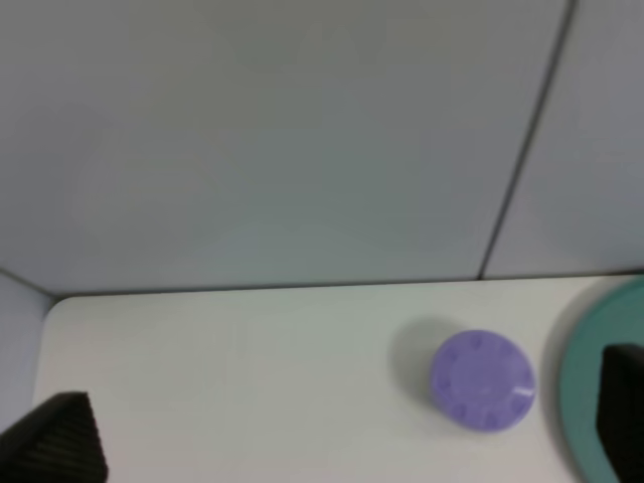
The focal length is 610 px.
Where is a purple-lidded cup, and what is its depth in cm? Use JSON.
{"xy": [481, 377], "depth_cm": 42.7}
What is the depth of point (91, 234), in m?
0.428
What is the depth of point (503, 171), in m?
0.362
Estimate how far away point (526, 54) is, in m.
0.272
